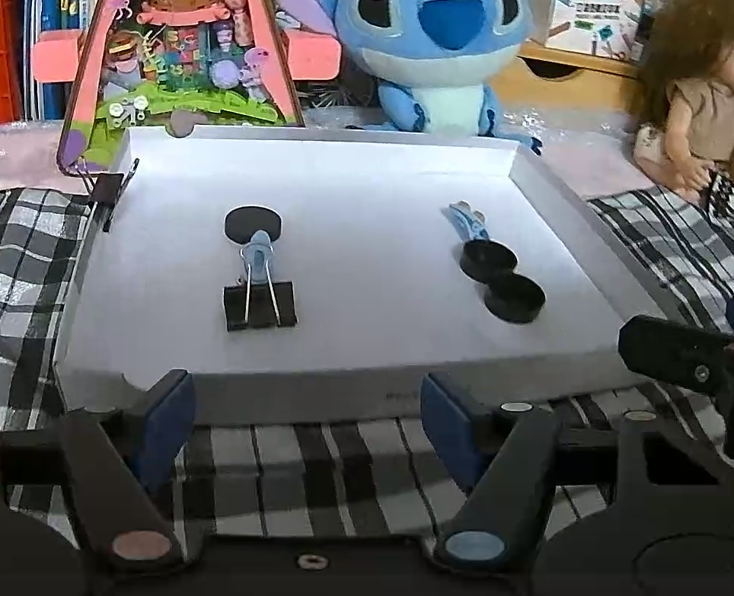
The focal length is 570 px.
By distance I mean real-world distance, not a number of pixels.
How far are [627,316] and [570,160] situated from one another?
22.3cm

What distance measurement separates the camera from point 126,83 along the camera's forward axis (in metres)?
0.340

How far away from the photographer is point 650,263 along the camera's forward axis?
354mm

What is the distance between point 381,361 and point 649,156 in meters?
0.391

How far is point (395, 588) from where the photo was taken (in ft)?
0.185

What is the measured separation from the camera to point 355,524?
19.6 centimetres

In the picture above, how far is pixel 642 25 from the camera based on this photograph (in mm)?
509

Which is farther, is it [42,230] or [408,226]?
[408,226]

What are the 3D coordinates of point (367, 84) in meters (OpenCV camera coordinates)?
(0.002, -0.186, 0.473)

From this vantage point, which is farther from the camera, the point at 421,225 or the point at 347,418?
the point at 421,225

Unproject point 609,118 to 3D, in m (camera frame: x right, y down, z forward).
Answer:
(0.261, -0.183, 0.542)

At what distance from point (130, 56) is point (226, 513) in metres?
0.298

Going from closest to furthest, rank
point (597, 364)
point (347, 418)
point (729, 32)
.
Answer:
point (347, 418)
point (597, 364)
point (729, 32)

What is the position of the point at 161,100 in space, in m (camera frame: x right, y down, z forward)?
(-0.137, -0.132, 0.347)

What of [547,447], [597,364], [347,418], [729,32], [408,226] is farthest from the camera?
[729,32]

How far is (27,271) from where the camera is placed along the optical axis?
0.258m

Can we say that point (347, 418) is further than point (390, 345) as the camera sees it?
No

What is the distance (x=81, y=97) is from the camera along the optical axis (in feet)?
1.060

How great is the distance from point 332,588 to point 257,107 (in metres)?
0.360

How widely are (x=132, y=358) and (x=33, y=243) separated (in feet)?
0.359

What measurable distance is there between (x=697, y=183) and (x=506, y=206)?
0.675ft

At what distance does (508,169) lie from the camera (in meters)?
0.425

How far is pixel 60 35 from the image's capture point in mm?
334
